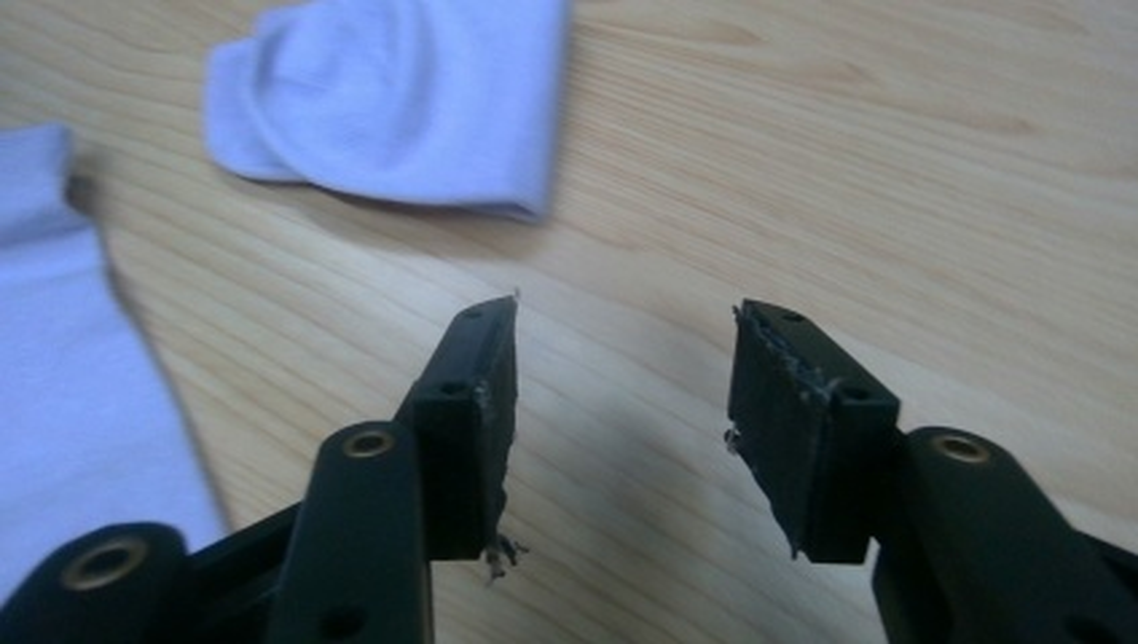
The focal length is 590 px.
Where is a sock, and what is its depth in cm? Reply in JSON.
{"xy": [385, 100], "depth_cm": 15.1}
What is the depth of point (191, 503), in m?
0.112
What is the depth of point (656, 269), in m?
0.145
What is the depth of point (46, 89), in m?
0.169
